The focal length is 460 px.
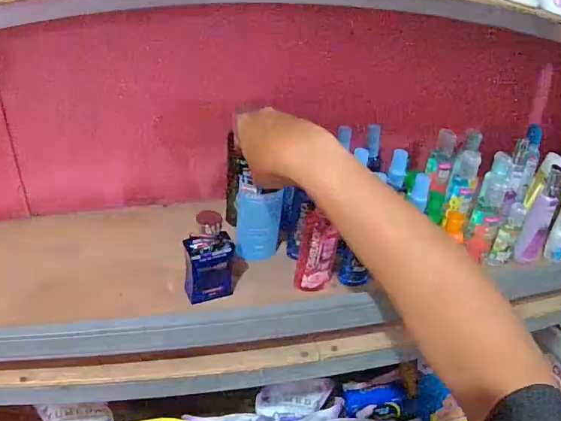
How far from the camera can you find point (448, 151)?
662 mm

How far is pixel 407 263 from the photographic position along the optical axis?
0.330 meters

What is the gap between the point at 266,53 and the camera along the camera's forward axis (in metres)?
0.599

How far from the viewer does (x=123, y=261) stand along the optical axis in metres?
0.516

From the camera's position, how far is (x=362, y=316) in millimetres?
432

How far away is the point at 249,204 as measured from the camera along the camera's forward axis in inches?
21.21

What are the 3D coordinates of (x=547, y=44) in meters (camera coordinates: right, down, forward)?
(0.501, -0.301, 0.693)

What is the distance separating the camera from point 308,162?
0.367 meters

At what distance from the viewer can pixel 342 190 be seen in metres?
0.354

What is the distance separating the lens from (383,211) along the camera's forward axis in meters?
0.343

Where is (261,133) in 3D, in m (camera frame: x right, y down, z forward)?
(-0.015, -0.068, 0.407)
